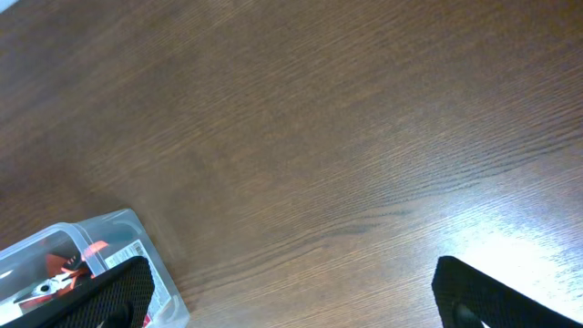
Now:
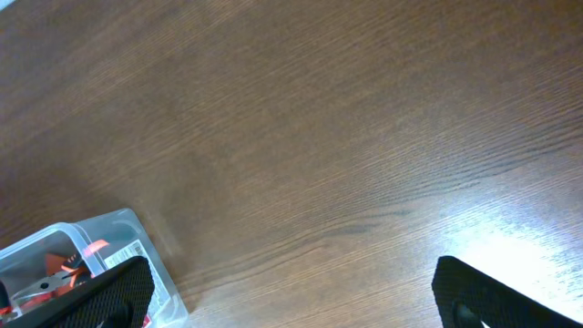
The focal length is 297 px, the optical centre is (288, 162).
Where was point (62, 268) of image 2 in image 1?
[62, 270]
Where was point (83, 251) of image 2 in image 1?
[84, 251]
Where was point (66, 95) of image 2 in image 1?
[68, 95]
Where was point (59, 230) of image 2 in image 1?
[60, 230]
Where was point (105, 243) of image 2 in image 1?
[106, 244]
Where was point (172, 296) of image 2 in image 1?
[173, 296]
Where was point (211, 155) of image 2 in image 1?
[212, 155]
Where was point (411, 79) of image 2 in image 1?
[410, 80]
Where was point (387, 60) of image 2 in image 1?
[387, 61]
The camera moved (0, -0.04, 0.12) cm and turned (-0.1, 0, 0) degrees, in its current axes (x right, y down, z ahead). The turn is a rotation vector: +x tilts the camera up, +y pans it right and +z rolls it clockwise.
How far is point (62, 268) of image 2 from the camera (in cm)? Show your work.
Match in image 1: (62, 270)
Lens distortion: small
Corrected for the turn = (62, 270) rotated by (0.1, 0, 0) degrees = (62, 269)
Parallax in y = 269 - 268 = 1 px, too small to triangulate
Depth ≈ 36.8 cm
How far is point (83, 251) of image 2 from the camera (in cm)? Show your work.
Match in image 1: (84, 251)
Lens distortion: small
Corrected for the turn = (84, 251) rotated by (0.1, 0, 0) degrees = (84, 250)
Parallax in x = 84 - 83 = 1 px, too small to triangulate
Depth ≈ 26.5 cm
